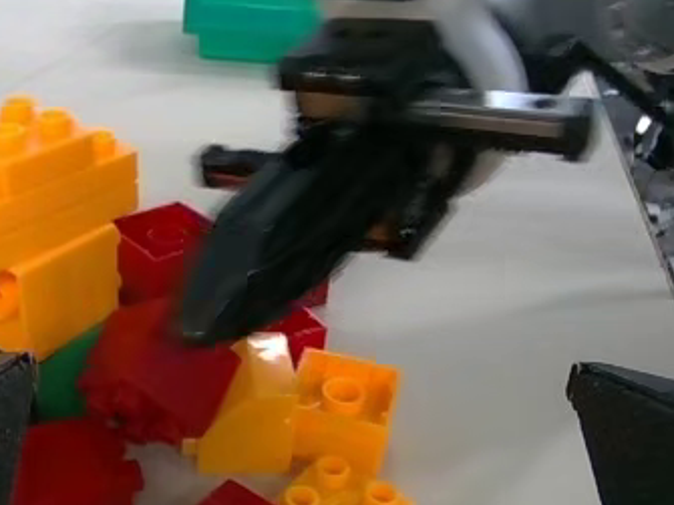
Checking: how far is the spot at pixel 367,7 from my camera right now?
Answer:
22.0 cm
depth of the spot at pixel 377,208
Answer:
22.1 cm
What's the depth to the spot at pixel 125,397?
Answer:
19.9 cm
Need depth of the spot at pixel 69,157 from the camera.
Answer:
20.1 cm
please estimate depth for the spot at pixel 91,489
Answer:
19.8 cm
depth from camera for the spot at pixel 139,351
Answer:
20.4 cm
